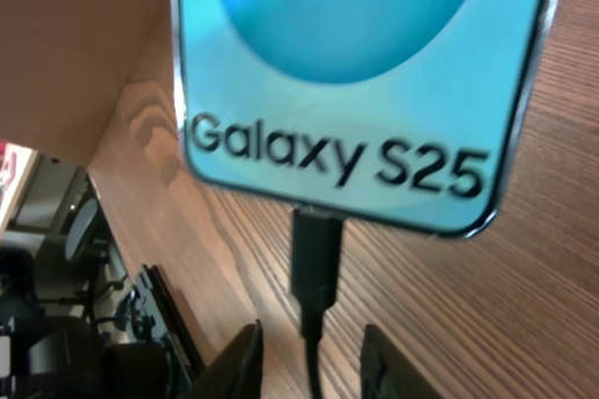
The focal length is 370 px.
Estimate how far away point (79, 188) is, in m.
1.949
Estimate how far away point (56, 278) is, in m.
2.122
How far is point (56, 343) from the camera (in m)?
0.294
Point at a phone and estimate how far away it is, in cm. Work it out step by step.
Pixel: (352, 98)
Opposite edges: (178, 118), (522, 118)
Span in pixels = 522 - 178 = 344 px
True span ≈ 6.9 cm
Distance = focal length × true span / span in pixels = 370 × 6.9 / 344 = 7.4 cm
